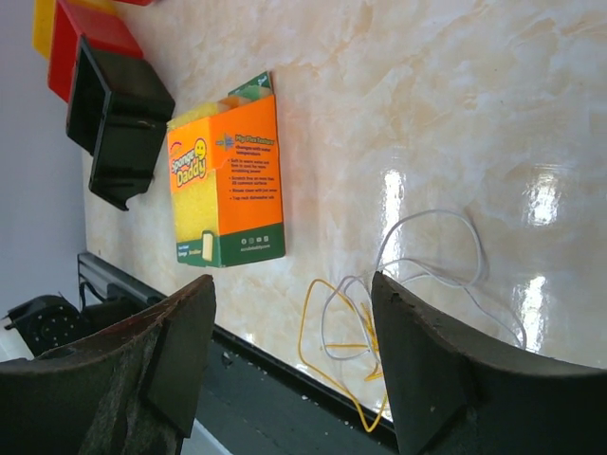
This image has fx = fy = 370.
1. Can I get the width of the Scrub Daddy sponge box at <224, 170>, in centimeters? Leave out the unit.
9.4
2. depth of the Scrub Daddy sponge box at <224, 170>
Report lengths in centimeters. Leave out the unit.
27.8
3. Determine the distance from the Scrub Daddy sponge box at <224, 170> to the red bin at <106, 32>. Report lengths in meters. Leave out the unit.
0.348
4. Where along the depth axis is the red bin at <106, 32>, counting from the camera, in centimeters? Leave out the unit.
47.5
